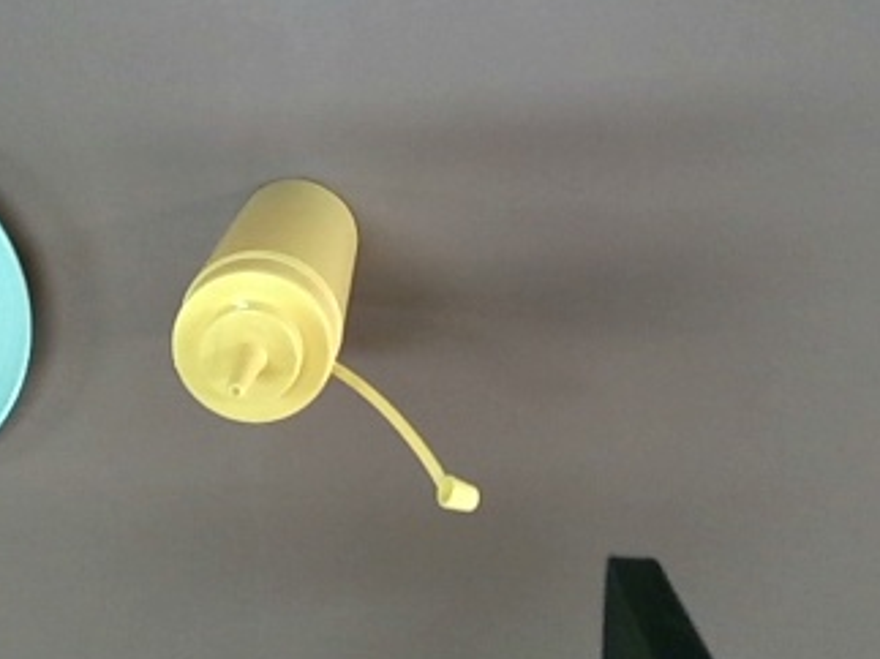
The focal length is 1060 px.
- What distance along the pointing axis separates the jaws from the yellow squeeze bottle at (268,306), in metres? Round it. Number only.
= 0.23
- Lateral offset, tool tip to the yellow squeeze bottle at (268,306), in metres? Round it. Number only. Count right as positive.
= -0.03
